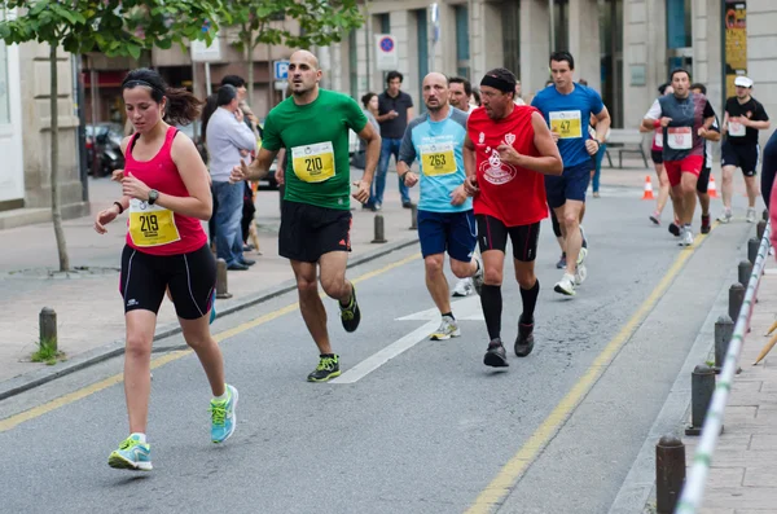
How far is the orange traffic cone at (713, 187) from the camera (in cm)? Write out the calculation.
Endpoints: (711, 173), (715, 198)
True size ~ 40.1 cm
Apparent size = sqrt((715 - 711)**2 + (198 - 173)**2) = 25 px
Focal length ~ 1550 px
Distance from the camera = focal length * true size / apparent size = 1550 * 40.1 / 25 = 2486.2 cm
